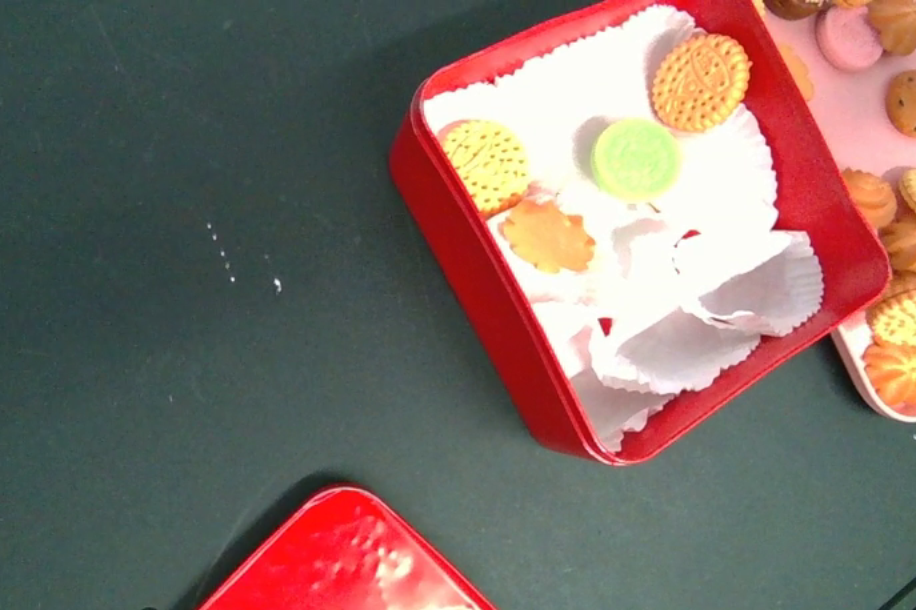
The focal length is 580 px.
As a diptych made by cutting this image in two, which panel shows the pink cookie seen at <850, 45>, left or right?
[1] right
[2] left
1

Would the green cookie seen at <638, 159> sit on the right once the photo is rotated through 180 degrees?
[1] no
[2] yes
1

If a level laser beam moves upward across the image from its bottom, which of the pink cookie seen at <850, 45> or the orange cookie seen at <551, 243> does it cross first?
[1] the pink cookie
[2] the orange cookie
2

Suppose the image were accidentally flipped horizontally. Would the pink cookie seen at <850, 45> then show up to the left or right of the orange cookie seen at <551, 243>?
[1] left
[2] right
1

